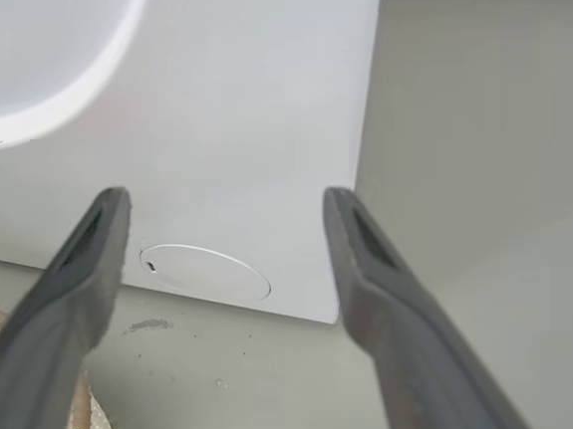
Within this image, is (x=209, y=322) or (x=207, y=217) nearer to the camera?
(x=207, y=217)

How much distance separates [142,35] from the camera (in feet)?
0.679

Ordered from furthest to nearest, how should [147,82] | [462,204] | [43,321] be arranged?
[462,204] → [147,82] → [43,321]

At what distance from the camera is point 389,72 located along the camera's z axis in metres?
0.688

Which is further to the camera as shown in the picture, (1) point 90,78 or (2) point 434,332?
(1) point 90,78

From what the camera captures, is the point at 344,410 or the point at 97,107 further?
the point at 344,410

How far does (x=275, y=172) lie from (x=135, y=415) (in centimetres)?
29.9

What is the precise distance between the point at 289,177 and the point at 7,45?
0.593 ft

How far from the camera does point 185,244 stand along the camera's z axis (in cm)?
37.7

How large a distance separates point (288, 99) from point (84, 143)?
13.7 centimetres

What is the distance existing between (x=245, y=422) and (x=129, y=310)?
0.163 m

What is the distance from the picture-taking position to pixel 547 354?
473mm

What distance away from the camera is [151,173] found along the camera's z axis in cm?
30.1

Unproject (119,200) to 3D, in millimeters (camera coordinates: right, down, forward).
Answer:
(-35, -3, 99)

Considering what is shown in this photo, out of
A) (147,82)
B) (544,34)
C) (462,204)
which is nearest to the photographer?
(147,82)

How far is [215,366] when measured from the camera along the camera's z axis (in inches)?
18.52

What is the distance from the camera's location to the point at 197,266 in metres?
0.409

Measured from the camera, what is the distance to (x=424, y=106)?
650 mm

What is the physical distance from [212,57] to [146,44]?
3.1cm

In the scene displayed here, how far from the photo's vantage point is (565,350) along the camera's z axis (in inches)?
18.68

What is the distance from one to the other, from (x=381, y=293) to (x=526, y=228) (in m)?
0.514

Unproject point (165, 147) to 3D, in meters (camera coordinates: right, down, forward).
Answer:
(-0.071, -0.039, 0.276)

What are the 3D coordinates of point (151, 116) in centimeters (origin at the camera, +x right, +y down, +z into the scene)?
(-7.3, -5.3, 25.4)
